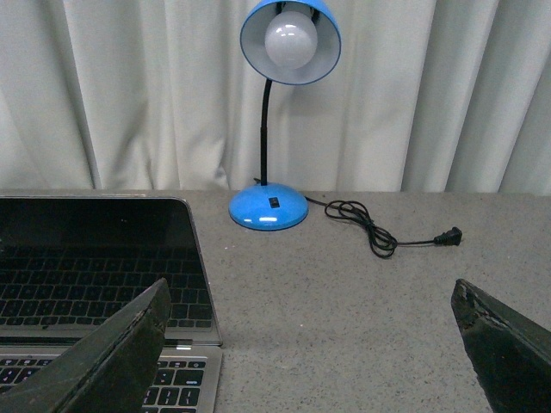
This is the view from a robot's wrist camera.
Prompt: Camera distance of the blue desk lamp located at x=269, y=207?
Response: 56.9 centimetres.

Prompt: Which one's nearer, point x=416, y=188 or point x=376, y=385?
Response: Point x=376, y=385.

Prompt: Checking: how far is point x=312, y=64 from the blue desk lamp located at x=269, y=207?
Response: 23.9 centimetres.

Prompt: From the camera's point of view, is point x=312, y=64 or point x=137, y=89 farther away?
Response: Point x=137, y=89.

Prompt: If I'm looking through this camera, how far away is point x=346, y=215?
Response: 59.9 centimetres.

